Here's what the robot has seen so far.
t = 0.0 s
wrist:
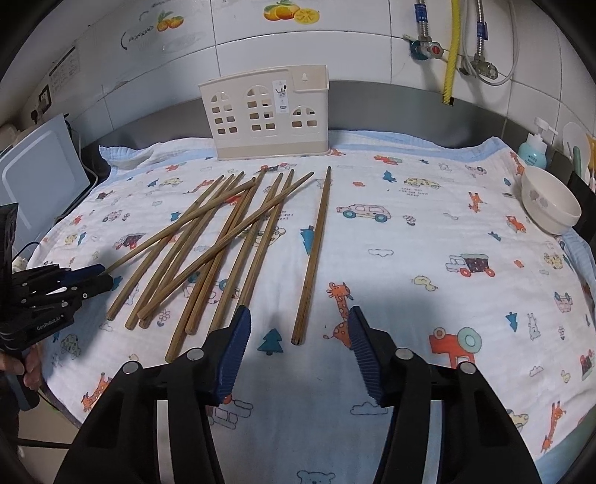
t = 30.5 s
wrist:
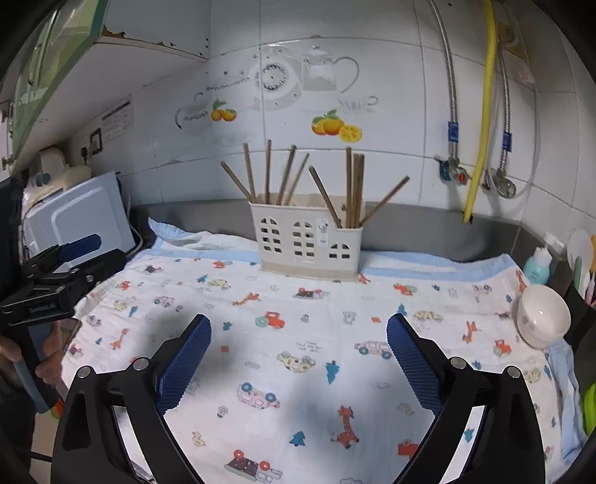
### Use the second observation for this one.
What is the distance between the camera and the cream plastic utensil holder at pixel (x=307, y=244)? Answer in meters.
Approx. 0.395m.

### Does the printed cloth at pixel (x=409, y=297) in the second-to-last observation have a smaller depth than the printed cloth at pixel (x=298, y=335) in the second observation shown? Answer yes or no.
Yes.

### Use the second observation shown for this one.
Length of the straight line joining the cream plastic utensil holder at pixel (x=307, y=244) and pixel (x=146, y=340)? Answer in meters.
Approx. 0.321m.

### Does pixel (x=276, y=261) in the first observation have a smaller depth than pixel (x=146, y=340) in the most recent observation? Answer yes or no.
Yes.

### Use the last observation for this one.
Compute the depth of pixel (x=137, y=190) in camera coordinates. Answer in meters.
Approx. 0.566m.

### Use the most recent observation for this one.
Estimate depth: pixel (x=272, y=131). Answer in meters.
Approx. 0.427m.

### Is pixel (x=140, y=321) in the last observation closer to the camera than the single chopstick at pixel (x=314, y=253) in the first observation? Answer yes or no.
No.

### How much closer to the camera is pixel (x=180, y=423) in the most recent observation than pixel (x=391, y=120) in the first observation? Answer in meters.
0.179m.

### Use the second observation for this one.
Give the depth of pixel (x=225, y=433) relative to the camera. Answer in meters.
Approx. 0.186m.

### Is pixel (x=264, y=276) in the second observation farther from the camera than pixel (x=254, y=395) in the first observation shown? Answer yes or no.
Yes.

